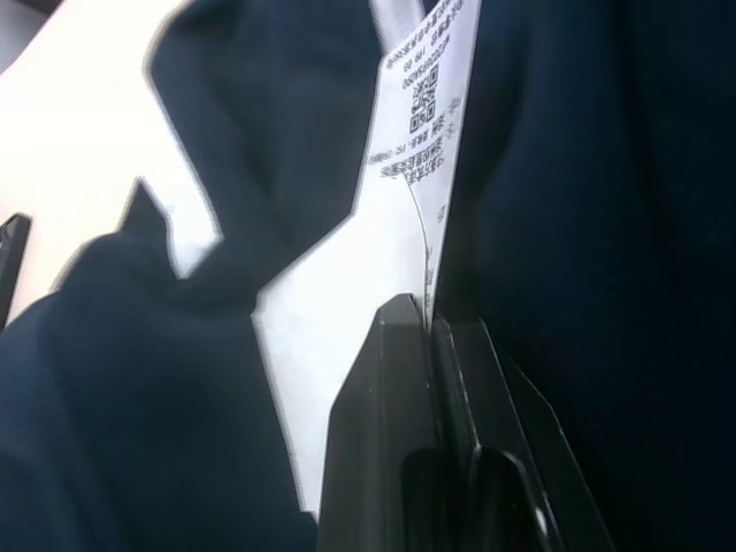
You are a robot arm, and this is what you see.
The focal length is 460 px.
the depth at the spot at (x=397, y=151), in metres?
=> 0.110
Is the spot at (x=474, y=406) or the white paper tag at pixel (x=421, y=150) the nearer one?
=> spot at (x=474, y=406)
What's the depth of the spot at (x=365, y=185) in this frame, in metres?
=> 0.121
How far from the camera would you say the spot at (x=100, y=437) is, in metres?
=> 0.125
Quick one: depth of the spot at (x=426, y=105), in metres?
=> 0.099
